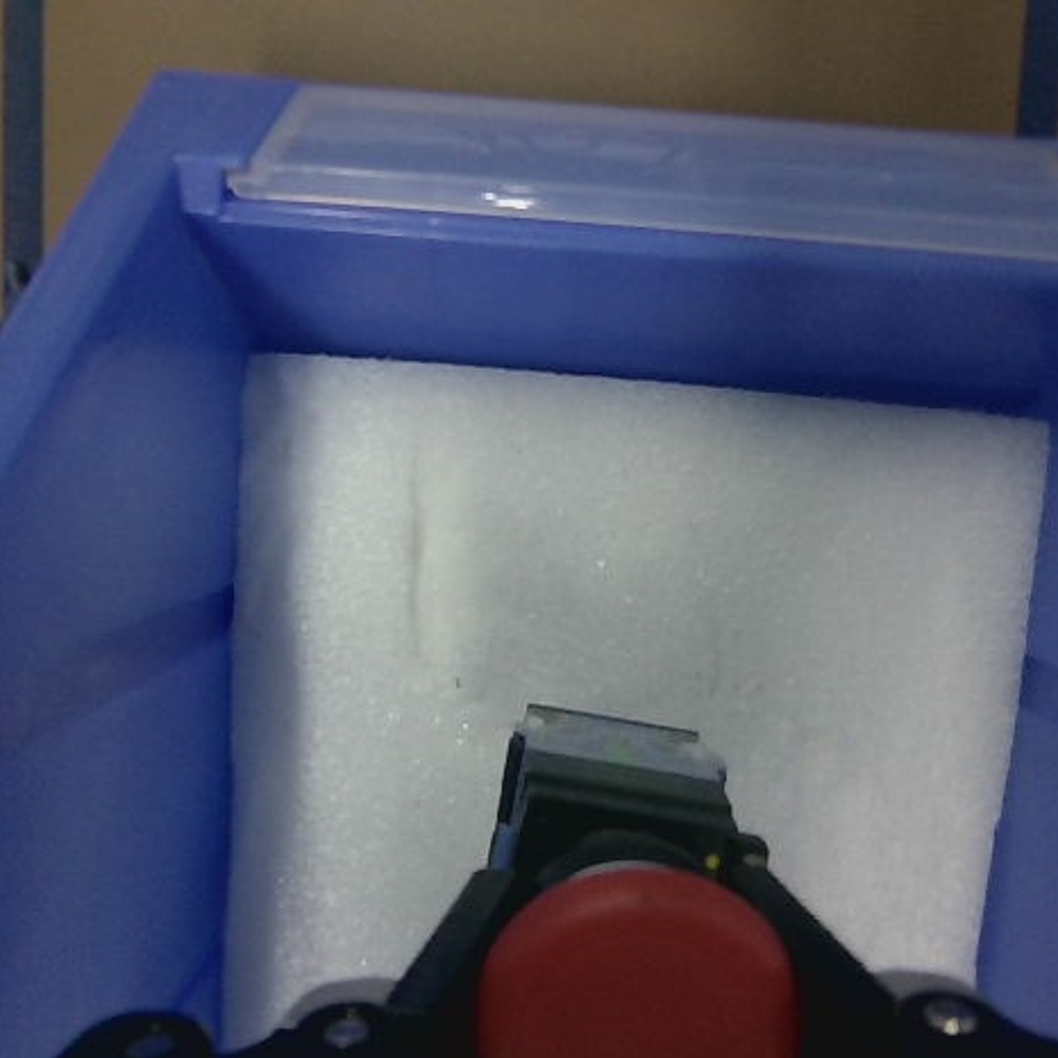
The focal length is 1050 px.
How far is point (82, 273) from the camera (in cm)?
16.3
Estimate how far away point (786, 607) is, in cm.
22.5
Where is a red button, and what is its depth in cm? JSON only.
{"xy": [643, 977], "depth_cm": 11.5}
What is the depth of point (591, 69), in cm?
24.7
